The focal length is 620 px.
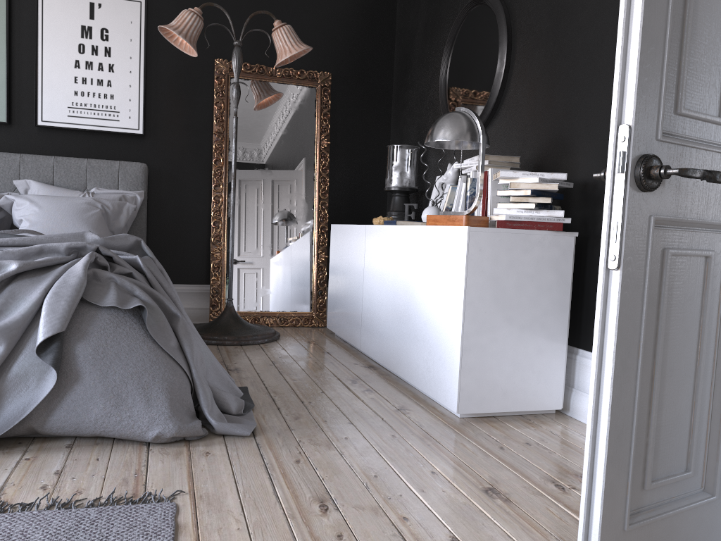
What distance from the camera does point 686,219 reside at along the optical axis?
4.56ft

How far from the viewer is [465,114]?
9.90 ft

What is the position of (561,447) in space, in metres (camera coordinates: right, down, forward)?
(0.82, 0.67, 2.55)

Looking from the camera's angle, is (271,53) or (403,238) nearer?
(403,238)

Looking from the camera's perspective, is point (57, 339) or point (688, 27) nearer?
point (688, 27)

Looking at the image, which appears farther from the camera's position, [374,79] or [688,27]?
[374,79]

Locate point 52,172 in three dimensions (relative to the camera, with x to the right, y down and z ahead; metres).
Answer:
(-2.33, -0.83, 4.72)

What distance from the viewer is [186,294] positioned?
17.2 feet

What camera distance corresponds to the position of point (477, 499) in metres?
2.01

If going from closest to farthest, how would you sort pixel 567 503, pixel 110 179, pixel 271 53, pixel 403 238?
pixel 567 503, pixel 403 238, pixel 110 179, pixel 271 53

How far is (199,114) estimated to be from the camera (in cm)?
515

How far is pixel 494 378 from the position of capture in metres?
2.85

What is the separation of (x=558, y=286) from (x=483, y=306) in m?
0.40

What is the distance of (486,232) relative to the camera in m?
2.77

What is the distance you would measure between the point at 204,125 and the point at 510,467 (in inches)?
155

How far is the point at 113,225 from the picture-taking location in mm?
4526

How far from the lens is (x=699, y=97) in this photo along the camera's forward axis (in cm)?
142

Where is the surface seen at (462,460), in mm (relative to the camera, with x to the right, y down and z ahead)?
(383, 667, 2348)

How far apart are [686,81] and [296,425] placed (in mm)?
1948

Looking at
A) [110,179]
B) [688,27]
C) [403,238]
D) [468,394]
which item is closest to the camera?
[688,27]

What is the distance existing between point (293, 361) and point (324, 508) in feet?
6.85

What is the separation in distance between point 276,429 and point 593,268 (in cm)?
163

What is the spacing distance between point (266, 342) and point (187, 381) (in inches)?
79.1
